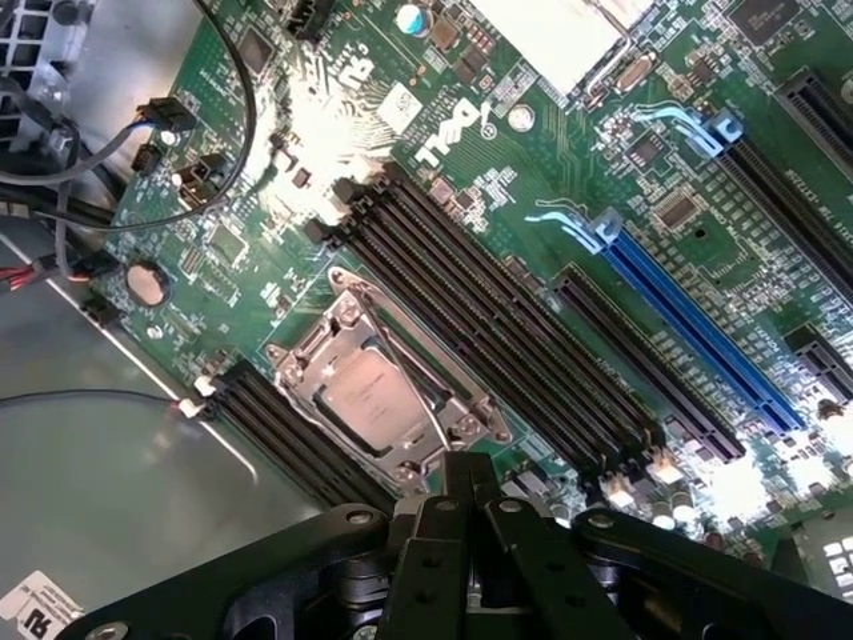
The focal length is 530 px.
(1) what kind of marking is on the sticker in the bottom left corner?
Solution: the white sticker has bold black printing on it.
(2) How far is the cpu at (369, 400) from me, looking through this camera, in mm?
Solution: 229 millimeters
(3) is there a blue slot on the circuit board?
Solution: yes, there's a long blue slot on the board.
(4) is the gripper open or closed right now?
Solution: it looks closed
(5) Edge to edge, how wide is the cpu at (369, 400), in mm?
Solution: 41 millimeters
